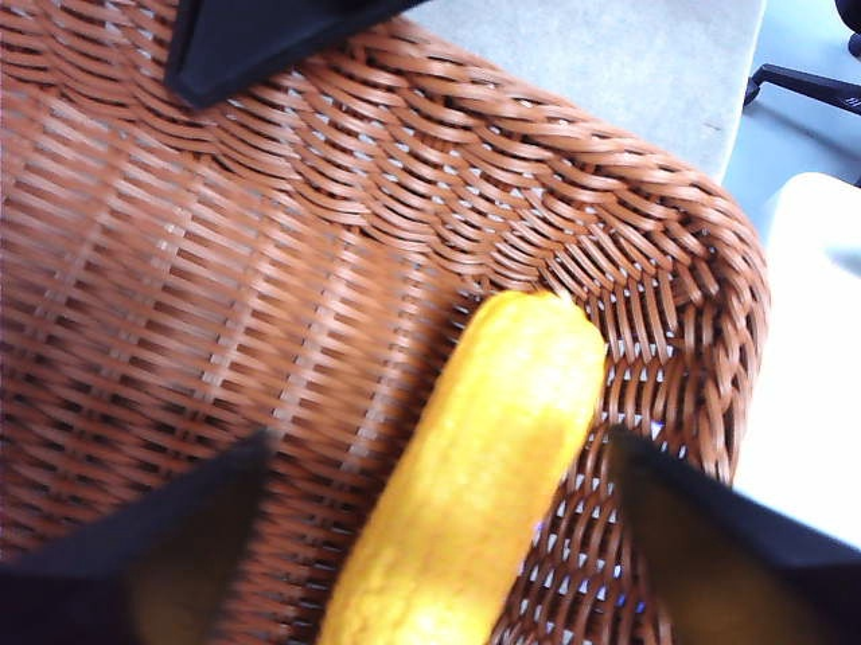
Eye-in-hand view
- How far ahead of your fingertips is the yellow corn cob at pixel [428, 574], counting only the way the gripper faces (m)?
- Around 0.017 m forward.
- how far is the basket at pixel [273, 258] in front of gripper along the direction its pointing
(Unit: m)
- I'd say 0.082 m.
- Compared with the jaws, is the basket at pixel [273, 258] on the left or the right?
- Left, no doubt.
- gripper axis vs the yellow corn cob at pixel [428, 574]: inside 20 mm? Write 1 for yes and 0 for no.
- 0
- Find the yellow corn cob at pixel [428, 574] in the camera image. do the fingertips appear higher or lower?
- The fingertips are higher in the camera image.
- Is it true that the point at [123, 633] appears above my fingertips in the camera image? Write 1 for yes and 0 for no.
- 0.
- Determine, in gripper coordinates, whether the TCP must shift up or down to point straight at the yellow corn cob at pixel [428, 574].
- It's down.
